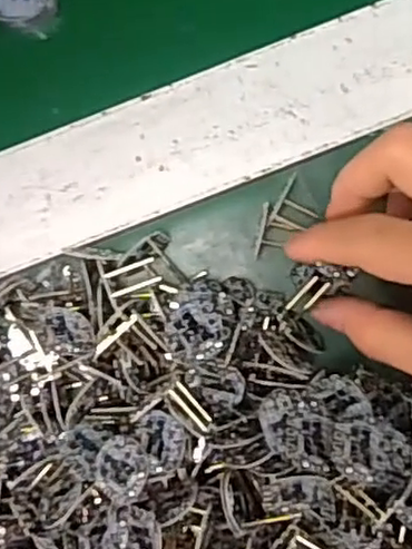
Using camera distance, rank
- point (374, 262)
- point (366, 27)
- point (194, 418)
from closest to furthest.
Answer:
1. point (374, 262)
2. point (194, 418)
3. point (366, 27)

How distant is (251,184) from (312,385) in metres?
0.088

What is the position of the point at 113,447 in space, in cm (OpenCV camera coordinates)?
(-3.5, 6.5, 28.5)

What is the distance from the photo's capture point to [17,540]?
30.2 centimetres

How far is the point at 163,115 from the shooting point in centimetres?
31.3

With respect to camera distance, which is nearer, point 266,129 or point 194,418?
point 194,418

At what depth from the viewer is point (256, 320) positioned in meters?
0.298

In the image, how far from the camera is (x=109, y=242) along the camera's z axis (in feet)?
1.033

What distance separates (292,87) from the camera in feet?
1.011

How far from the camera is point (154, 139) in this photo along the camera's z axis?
313mm

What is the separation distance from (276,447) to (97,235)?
11.6cm

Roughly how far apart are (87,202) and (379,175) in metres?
0.123

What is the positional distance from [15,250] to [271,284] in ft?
0.358

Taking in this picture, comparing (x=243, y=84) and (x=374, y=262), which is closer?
(x=374, y=262)

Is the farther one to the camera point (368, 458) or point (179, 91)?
point (179, 91)

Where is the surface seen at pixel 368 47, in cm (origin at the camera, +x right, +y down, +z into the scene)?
(6.7, -9.5, 30.6)

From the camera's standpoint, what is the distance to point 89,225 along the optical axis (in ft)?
1.034

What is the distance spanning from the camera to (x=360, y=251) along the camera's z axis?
0.827 feet

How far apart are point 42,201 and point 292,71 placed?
0.387 feet

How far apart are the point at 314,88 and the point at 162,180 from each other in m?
0.074

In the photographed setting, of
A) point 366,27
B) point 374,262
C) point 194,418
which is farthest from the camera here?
point 366,27

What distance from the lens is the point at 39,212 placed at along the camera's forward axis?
0.317m

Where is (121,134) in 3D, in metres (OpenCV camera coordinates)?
(-0.035, -0.059, 0.314)
